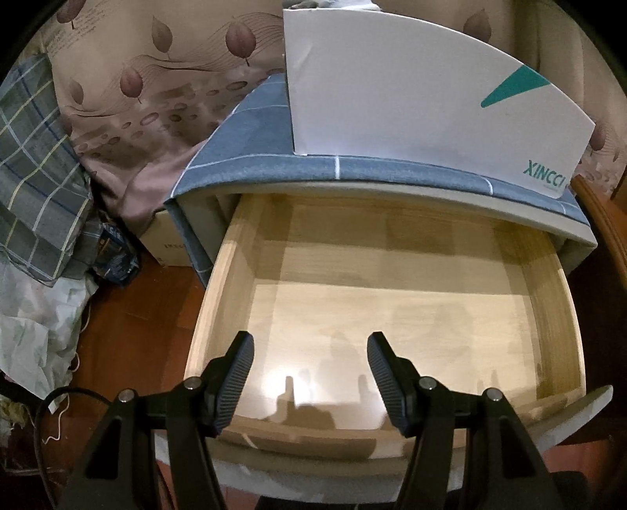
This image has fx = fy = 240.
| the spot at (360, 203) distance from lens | 34 centimeters |
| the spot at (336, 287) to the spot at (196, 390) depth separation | 21 centimeters |
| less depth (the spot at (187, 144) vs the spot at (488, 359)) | the spot at (488, 359) |
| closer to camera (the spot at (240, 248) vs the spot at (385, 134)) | the spot at (385, 134) |
